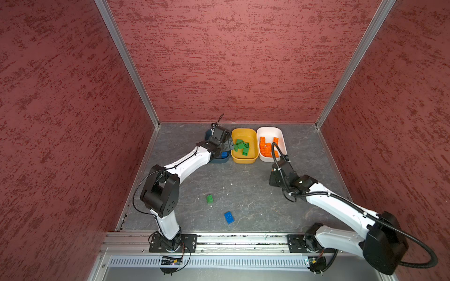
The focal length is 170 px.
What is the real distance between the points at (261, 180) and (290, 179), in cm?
34.0
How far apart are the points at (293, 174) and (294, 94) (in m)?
0.620
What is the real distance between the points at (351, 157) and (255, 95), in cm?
65.5
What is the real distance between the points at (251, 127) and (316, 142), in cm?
44.6
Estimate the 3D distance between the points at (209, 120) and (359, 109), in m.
0.912
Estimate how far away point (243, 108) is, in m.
1.162
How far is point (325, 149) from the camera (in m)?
1.139
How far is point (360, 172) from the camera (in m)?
0.871
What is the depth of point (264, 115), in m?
1.215
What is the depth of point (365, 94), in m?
0.850
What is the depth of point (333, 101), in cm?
109.9
